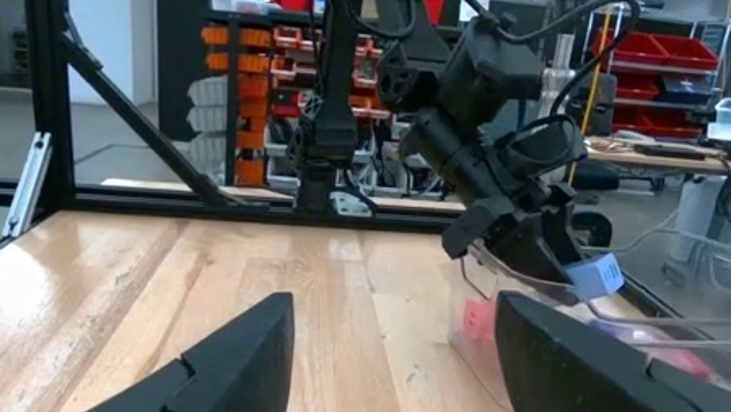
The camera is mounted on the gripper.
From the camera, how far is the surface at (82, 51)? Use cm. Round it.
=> 65cm.
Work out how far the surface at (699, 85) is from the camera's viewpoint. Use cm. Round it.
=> 356cm.
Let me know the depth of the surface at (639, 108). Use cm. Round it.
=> 359cm.
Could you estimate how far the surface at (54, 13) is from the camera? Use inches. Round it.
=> 25in.
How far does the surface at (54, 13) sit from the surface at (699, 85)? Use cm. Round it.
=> 394cm.
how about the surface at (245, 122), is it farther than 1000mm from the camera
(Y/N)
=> Y.
